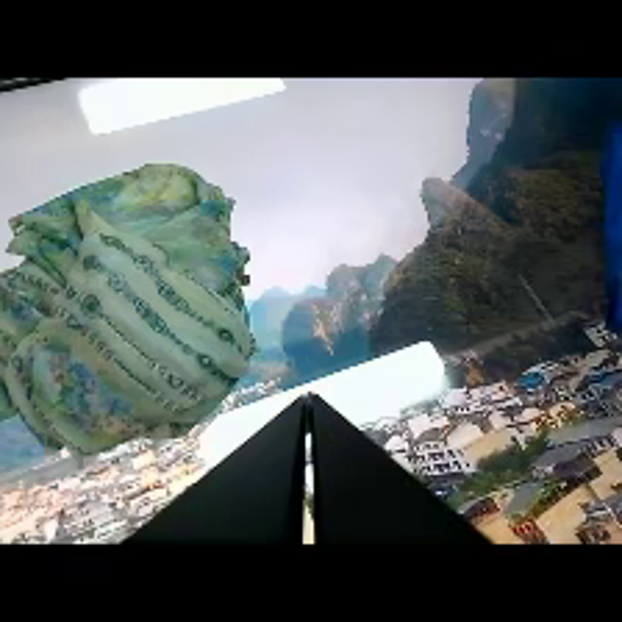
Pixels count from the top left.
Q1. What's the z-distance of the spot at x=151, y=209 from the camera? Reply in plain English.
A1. 77.1 centimeters.

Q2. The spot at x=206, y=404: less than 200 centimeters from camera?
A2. Yep.

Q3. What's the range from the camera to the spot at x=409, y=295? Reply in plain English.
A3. 73.6 centimeters or so.

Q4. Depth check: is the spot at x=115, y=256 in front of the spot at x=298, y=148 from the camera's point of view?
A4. Yep.

